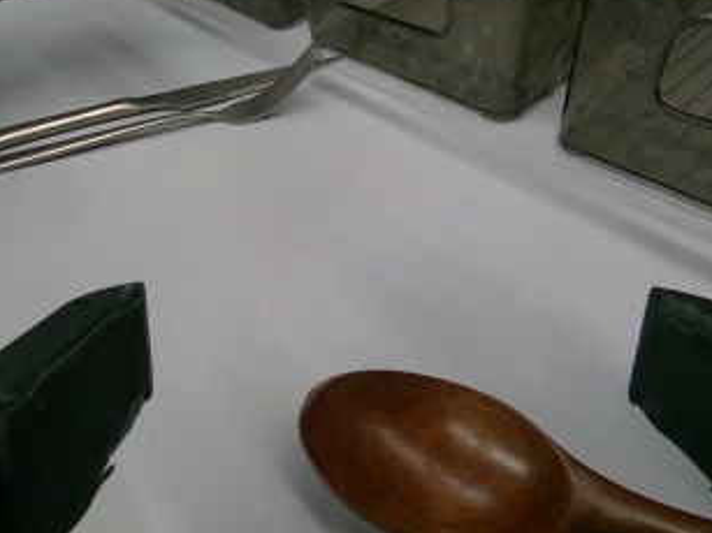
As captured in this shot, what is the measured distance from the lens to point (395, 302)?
0.555 ft

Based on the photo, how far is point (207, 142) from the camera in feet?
0.818

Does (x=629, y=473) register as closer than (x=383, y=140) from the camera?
Yes

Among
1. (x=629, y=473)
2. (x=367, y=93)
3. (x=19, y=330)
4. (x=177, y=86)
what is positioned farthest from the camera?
(x=177, y=86)

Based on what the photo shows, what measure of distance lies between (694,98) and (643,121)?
0.215 ft

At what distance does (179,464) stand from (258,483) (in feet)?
0.081

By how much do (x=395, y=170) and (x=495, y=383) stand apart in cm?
10.5

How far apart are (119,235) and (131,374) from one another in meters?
0.157

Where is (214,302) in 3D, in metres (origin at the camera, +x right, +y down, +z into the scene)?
(-0.051, 0.013, 0.180)

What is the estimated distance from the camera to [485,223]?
0.188 m

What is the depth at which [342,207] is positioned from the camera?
0.204 metres

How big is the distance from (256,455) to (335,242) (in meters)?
0.083

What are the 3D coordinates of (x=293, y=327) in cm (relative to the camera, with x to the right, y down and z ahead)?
(-2.1, 2.0, 16.8)

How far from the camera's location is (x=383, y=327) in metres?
0.163

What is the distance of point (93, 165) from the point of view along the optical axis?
249 millimetres

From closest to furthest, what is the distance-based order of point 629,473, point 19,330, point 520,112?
1. point 629,473
2. point 19,330
3. point 520,112

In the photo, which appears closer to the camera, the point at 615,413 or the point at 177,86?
the point at 615,413

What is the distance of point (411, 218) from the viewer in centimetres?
19.5

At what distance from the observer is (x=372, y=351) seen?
0.158 metres

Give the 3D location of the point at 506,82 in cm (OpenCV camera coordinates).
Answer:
(6.4, -7.9, 21.6)

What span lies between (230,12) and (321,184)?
0.717 ft

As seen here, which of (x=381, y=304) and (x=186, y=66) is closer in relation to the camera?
(x=381, y=304)

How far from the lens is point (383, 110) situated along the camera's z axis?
0.813ft
